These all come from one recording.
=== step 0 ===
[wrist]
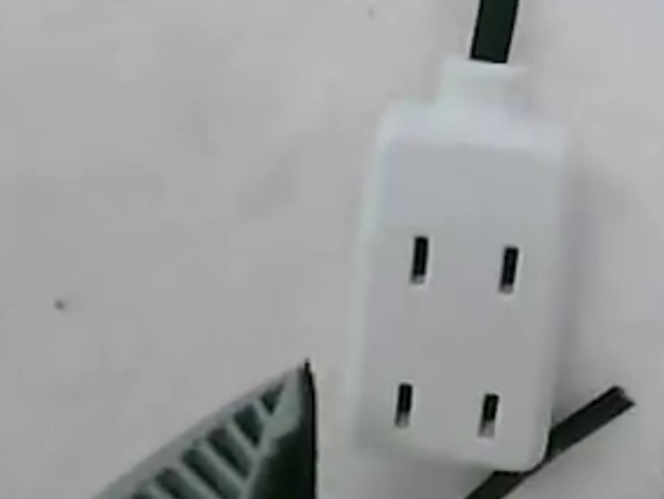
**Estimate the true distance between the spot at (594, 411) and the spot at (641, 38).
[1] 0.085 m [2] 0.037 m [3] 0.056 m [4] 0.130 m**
3

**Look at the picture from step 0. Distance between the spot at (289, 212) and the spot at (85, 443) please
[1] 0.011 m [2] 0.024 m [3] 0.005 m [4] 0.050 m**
4

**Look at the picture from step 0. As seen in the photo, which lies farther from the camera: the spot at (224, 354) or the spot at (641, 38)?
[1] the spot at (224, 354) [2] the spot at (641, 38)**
1

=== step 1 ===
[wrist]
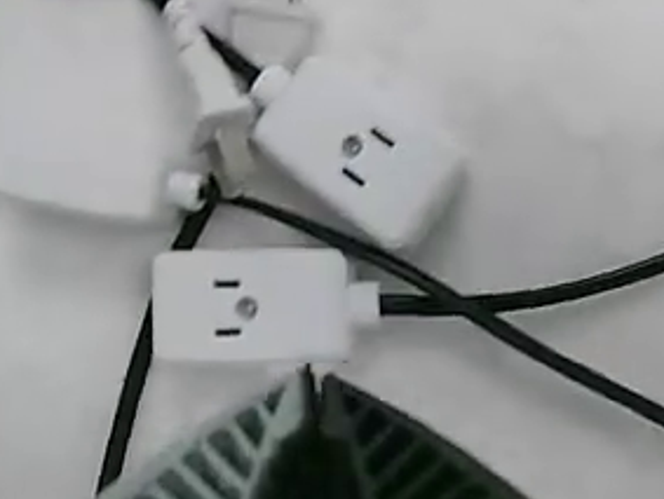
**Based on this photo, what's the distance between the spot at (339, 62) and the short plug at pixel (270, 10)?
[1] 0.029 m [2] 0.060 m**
1

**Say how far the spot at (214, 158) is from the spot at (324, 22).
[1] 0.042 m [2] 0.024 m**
1

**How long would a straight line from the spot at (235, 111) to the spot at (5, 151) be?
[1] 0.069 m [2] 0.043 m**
1

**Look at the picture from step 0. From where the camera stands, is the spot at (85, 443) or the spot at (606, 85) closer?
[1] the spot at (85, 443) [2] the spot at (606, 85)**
2

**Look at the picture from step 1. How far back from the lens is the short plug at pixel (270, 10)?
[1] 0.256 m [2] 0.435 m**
1

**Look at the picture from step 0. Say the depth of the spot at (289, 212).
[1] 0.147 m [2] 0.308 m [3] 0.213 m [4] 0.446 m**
1

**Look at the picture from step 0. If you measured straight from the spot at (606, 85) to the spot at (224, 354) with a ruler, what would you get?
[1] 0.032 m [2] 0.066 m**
2

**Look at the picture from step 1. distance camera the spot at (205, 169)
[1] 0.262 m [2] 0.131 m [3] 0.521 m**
1

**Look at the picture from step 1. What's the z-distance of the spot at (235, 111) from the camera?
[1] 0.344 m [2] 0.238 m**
2

